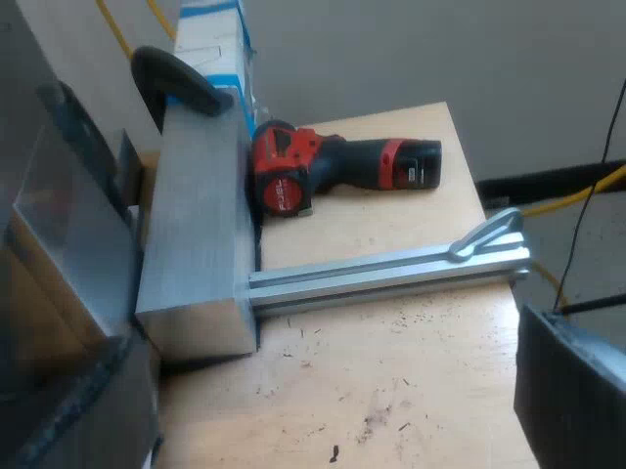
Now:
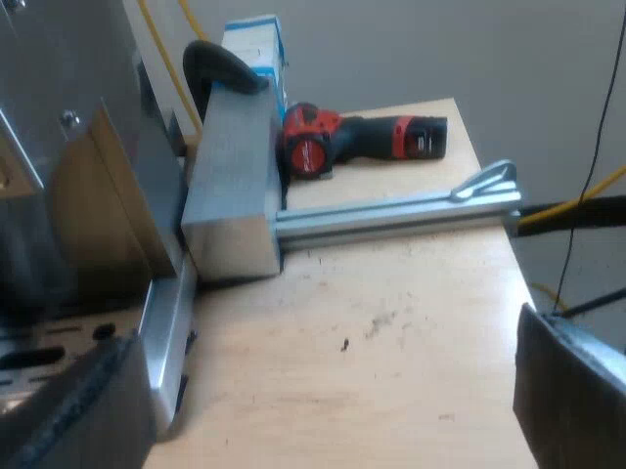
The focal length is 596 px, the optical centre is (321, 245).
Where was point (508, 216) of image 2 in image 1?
[514, 273]
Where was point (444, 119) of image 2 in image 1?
[438, 143]
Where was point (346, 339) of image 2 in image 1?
[336, 445]
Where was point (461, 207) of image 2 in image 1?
[461, 267]
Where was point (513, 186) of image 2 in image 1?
[519, 238]
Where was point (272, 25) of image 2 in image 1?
[234, 11]
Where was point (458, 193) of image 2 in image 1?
[458, 252]
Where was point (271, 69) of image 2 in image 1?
[235, 78]
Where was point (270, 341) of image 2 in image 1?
[248, 447]
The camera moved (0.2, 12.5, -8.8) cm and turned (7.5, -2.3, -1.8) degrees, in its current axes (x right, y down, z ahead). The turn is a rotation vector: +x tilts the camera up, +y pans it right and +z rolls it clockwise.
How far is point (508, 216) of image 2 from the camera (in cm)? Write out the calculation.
In image 1: (514, 273)
Lens distortion: small
Without the rotation = (514, 273) rotated by (-7.5, 2.3, 1.8) degrees = (542, 360)
Shift in y = 360 - 216 = 144 px
Pixels from centre = 360 - 245 = 115 px
Depth = (focal length * move down - pixels from centre * move ahead) / shift = (596 * 12.5 - 115 * (-8.8)) / 144 = (7450 - (-1012)) / 144 = 8462 / 144 = 58.8 cm
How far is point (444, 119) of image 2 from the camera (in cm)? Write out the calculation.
In image 1: (438, 143)
Lens distortion: small
Without the rotation = (438, 143) rotated by (-7.5, 2.3, 1.8) degrees = (463, 226)
Shift in y = 226 - 119 = 107 px
Pixels from centre = 226 - 245 = -19 px
Depth = (focal length * move down - pixels from centre * move ahead) / shift = (596 * 12.5 - (-19) * (-8.8)) / 107 = (7450 - 167.2) / 107 = 7282.8 / 107 = 68.1 cm
